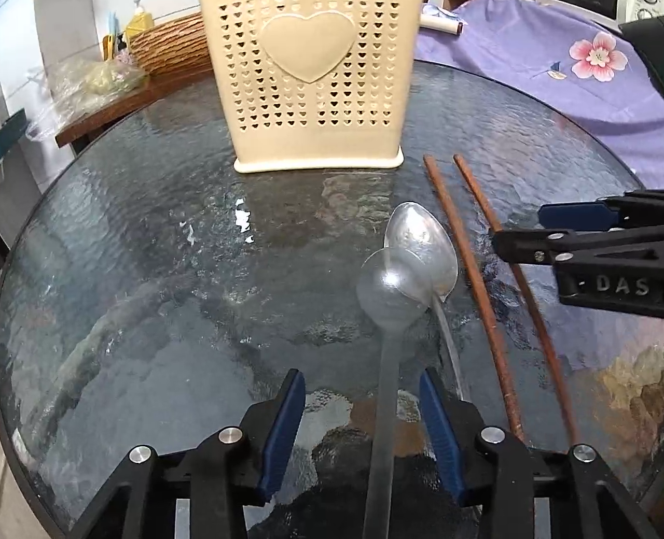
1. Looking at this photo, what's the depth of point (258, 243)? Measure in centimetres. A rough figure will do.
Point (258, 243) sits about 19 cm away.
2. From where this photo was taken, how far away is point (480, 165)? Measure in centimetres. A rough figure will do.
Somewhere near 24 cm.
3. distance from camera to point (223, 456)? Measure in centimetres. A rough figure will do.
Somewhere near 7 cm.
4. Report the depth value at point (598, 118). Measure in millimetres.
Maybe 433 mm.
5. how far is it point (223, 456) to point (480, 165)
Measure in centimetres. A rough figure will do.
roughly 27 cm
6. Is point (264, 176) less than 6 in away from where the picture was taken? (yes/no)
No.
